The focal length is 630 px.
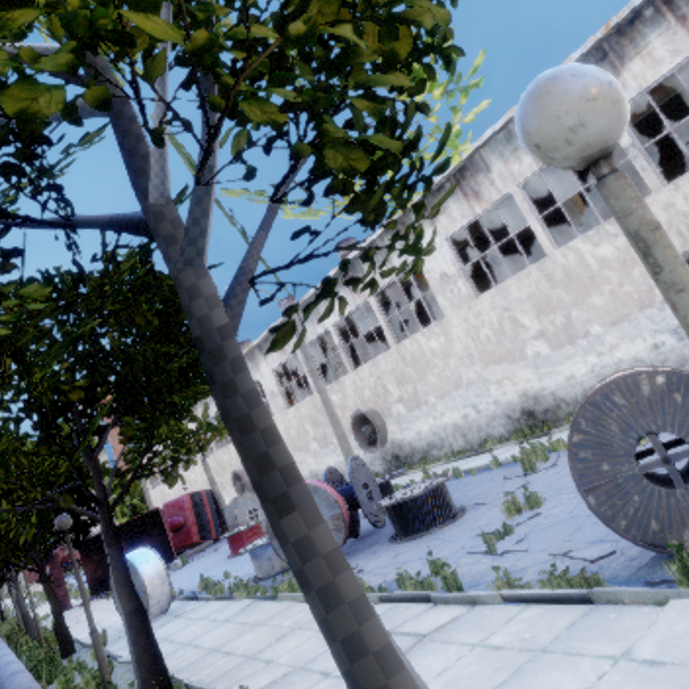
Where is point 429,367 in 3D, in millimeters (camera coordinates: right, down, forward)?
(3535, 737, 28208)

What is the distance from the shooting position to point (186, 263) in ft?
10.3

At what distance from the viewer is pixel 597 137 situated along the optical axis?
182cm

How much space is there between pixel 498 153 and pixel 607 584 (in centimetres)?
1689

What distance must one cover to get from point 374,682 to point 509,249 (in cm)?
4431

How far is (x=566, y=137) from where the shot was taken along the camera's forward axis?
1.82 meters

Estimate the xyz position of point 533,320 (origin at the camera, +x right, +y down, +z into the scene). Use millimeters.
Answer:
(6562, -1074, 23175)

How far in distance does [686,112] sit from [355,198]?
32860 millimetres

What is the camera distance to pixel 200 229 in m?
3.05

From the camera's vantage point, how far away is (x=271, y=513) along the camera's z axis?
2.93 m

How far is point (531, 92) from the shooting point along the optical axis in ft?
6.10

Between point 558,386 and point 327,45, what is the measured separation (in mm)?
21014

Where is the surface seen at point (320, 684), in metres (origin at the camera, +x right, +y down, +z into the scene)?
(-0.40, 4.33, 9.03)

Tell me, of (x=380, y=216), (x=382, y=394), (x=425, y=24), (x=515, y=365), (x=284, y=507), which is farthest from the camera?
(x=382, y=394)

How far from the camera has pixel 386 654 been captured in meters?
2.92

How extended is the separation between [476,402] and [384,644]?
24.2m

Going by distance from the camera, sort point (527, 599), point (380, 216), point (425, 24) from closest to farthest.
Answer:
1. point (425, 24)
2. point (380, 216)
3. point (527, 599)

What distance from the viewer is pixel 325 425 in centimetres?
3645

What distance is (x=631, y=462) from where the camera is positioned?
8.11 metres

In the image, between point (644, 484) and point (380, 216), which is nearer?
point (380, 216)

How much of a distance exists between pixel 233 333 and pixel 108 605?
30985 millimetres

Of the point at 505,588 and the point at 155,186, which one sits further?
the point at 505,588

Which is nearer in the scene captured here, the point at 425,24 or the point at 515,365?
the point at 425,24
